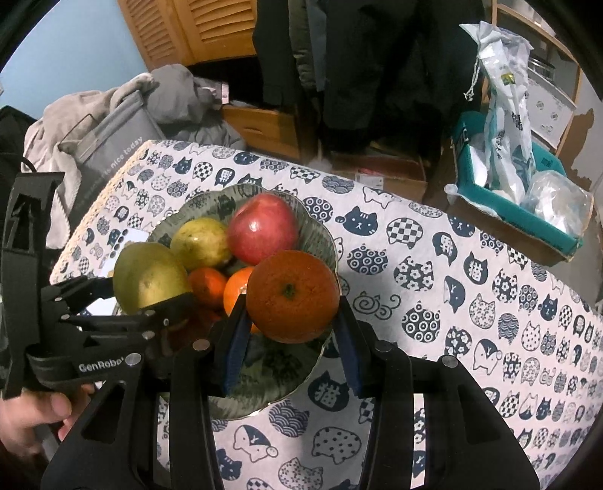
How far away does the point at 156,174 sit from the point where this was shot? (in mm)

About 368 millimetres.

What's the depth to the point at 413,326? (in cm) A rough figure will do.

About 18 centimetres.

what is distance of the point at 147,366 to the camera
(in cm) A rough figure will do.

About 6 centimetres.

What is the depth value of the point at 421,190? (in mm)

About 536 millimetres.

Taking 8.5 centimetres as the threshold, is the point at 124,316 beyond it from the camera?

Yes.

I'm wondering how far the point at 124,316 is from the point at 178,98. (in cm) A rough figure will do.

About 71 centimetres.

